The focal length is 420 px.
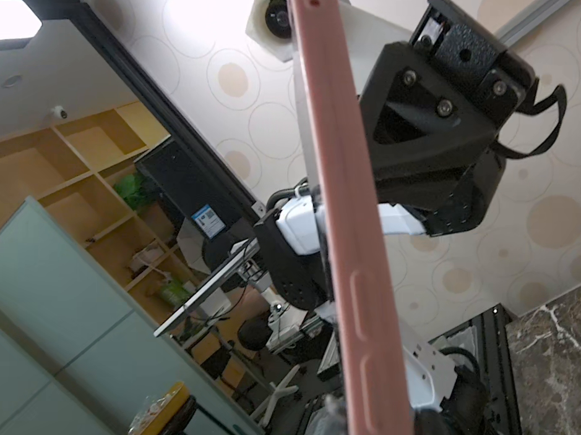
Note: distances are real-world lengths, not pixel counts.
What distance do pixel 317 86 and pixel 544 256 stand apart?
0.795 metres

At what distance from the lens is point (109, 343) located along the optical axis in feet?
9.640

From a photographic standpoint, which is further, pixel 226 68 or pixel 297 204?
pixel 226 68

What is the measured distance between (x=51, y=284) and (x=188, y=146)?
7.769 ft

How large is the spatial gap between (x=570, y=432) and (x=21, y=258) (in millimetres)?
2998

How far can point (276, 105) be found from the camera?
78.8 cm

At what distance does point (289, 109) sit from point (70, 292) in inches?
97.59

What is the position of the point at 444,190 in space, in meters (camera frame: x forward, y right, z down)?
(0.191, 0.075, -0.012)

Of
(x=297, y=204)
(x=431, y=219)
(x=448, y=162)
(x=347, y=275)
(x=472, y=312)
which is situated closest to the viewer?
(x=347, y=275)

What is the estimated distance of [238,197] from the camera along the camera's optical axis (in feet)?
2.873

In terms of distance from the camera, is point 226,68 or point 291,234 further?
point 226,68

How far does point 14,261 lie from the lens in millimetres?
2885

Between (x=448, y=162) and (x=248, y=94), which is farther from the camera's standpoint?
(x=248, y=94)

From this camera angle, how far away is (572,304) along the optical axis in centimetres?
63.7

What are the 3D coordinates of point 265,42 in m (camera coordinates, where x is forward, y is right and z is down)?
(0.229, -0.011, -0.088)

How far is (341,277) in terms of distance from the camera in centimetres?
7.9

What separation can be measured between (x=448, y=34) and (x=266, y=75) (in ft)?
2.019

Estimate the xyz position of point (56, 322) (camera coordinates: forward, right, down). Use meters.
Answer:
(2.993, -1.354, 0.583)

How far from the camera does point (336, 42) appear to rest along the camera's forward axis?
93mm

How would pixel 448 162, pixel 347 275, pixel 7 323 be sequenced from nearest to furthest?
pixel 347 275 < pixel 448 162 < pixel 7 323

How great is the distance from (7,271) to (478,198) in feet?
10.437

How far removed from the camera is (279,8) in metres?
0.218

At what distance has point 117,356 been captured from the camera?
296.4 centimetres
